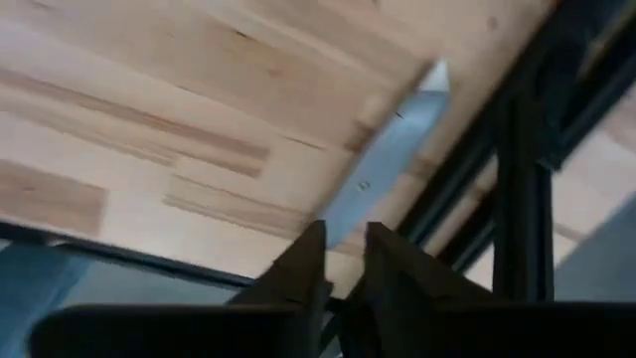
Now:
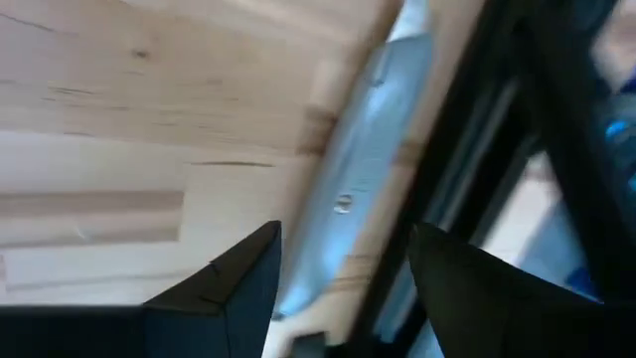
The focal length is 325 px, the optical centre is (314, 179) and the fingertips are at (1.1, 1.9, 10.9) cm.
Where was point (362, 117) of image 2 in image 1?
[385, 135]
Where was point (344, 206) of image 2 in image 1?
[362, 188]
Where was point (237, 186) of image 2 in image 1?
[301, 156]
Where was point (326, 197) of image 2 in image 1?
[352, 179]
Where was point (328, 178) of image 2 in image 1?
[357, 167]
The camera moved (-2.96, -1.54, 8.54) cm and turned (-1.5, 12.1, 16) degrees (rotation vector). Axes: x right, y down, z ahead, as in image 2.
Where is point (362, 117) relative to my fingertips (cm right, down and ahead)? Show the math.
Same point in image 1: (385, 135)
Lens distortion: small
With the camera's turn undone = (385, 135) rotated by (1.5, -12.1, -16) degrees = (301, 119)
Disparity in x = 301 - 362 = -61 px
Pixels from centre = 301 - 314 = -13 px
Depth = (focal length · move right - pixels from centre · move ahead) / disparity = (325 · (-2.96) - (-13) · 8.54) / (-61) = (-962 - (-111.02)) / (-61) = -850.98 / (-61) = 14.0 cm
Right of the camera = (x - centre x) · depth / focal length = (362 - 314) · 14.0 / 325 = 2.1 cm
Down from the camera = (y - centre y) · depth / focal length = (117 - 179) · 14.0 / 325 = -2.7 cm
Offset = (right, down, depth) - fingertips = (2.1, -2.7, 14.0) - (1.1, 1.9, 10.9) = (1.0, -4.6, 3.1) cm
If I closed now, would that point be between the fingertips? no
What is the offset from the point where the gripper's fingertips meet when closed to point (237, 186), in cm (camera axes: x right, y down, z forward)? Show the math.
Same point in image 1: (301, 156)
Lens distortion: small
With the camera's turn undone = (301, 156) rotated by (1.5, -12.1, -16) degrees = (224, 161)
Disparity in y = 161 - 186 = -25 px
Pixels from centre = 161 - 179 = -18 px
Depth = (focal length · move down - pixels from centre · move ahead) / disparity = (325 · (-1.54) - (-18) · 8.54) / (-25) = (-500.5 - (-153.72)) / (-25) = -346.78 / (-25) = 13.9 cm
Right of the camera = (x - centre x) · depth / focal length = (237 - 314) · 13.9 / 325 = -3.3 cm
Down from the camera = (y - centre y) · depth / focal length = (186 - 179) · 13.9 / 325 = 0.3 cm
Offset = (right, down, depth) - fingertips = (-3.3, 0.3, 13.9) - (1.1, 1.9, 10.9) = (-4.4, -1.6, 3.0) cm
If I closed now, would that point be between the fingertips? no
